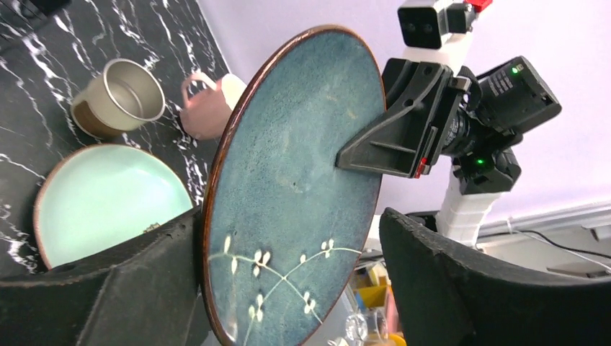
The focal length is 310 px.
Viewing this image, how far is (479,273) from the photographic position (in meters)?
0.07

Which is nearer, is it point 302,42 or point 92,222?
point 302,42

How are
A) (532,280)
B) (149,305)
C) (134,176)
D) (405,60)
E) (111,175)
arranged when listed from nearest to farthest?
(532,280), (149,305), (405,60), (111,175), (134,176)

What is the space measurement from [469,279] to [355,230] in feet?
0.67

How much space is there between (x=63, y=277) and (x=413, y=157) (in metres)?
0.26

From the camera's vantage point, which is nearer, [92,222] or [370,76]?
[370,76]

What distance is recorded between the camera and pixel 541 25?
1.827ft

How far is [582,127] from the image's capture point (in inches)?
23.18

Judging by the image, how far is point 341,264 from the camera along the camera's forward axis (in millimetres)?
262

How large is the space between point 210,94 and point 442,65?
0.35 metres

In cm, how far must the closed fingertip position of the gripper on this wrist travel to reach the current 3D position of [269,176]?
2.7

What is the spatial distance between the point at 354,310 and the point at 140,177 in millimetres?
717

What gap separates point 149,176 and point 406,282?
15.82 inches

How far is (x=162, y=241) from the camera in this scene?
9.8 centimetres

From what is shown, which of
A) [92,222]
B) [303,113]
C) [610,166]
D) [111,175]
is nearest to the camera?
[303,113]

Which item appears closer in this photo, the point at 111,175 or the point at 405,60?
the point at 405,60

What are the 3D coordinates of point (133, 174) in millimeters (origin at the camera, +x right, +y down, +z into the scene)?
(-220, -2, 409)

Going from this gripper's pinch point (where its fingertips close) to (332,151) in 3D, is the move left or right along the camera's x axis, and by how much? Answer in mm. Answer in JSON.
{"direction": "right", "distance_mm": 26}

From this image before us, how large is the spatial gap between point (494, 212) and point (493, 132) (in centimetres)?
43.7

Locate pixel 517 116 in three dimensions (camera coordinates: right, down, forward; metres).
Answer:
(0.208, -0.057, 0.294)

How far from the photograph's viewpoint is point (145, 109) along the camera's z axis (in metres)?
0.41

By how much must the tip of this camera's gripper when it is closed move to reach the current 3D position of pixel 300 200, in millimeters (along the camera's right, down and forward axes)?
(3, -2, 55)

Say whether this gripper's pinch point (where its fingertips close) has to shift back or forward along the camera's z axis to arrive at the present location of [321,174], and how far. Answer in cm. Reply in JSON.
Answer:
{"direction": "forward", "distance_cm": 7.2}

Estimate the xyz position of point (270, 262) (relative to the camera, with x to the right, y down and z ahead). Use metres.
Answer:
(-0.018, 0.052, 0.186)

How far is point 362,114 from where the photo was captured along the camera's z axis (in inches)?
9.39

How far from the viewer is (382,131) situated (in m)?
0.26

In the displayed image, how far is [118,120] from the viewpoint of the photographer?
357mm
